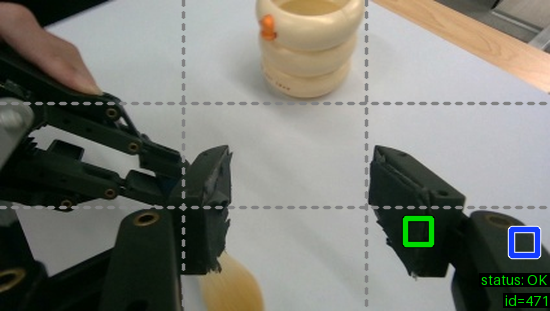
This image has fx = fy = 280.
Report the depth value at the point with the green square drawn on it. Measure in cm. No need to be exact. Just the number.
7
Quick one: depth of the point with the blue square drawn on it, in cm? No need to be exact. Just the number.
6
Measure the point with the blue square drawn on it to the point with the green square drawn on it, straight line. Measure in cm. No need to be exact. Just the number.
2
